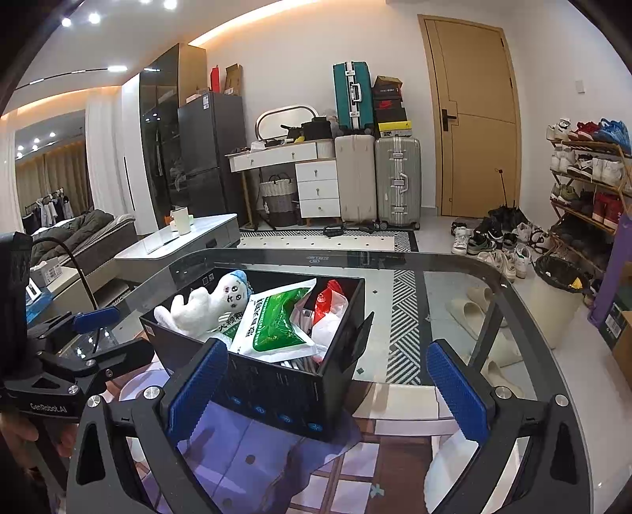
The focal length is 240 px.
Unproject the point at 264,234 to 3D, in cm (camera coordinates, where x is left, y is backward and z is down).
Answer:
(54.5, -204.2, -34.6)

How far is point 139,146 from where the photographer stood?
6.757 feet

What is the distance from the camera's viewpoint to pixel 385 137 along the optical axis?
1.594 meters

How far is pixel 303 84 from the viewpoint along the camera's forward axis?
1.818m

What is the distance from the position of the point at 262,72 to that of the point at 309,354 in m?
2.808

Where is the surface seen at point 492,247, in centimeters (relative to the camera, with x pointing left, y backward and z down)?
(-111.2, -135.5, -17.8)

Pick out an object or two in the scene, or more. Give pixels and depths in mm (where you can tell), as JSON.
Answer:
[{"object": "red-and-white bag", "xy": [330, 312], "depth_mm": 181}, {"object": "bin", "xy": [561, 297]}, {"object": "white plush toy", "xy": [209, 305], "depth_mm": 192}, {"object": "green-and-white packet", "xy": [277, 324], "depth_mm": 168}]

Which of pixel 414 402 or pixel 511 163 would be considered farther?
pixel 511 163

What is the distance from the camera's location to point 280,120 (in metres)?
1.979

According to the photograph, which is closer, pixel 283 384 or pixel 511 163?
pixel 283 384

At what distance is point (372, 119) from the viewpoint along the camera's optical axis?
5.119 feet

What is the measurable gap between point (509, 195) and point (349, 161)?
5.376ft

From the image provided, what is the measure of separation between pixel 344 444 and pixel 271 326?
103mm

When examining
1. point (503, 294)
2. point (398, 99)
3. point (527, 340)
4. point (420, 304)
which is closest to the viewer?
point (527, 340)

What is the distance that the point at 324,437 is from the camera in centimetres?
14.1

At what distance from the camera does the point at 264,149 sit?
1826mm

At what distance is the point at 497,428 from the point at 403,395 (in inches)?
5.66

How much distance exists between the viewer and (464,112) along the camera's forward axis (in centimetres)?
159.2
